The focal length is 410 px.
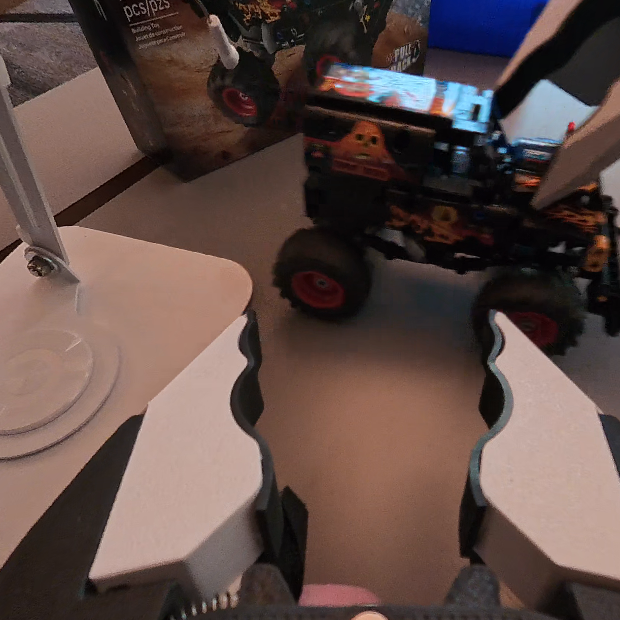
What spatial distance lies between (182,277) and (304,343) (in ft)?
0.313

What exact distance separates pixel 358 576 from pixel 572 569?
141 millimetres

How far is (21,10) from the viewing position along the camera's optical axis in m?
2.672

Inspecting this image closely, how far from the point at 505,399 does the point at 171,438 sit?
72 mm

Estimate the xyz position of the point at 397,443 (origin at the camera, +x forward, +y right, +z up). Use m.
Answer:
(0.200, 0.046, -0.070)

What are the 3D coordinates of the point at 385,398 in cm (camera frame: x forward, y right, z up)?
(21.6, 4.3, -5.0)

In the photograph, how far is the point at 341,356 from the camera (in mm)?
237

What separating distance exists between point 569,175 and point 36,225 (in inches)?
10.61

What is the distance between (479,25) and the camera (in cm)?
43.0

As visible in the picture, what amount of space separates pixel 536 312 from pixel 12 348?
0.915 feet

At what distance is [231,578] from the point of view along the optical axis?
66mm

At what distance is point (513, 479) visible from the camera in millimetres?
66

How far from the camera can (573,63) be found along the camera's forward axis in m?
0.195

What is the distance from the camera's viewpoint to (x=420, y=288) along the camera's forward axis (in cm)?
26.2

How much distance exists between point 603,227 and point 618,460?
0.146 meters

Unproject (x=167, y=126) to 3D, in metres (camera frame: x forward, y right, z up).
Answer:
(0.321, -0.094, 0.123)

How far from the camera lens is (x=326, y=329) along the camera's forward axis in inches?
9.86

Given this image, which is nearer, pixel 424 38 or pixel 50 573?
pixel 50 573

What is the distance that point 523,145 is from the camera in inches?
7.58
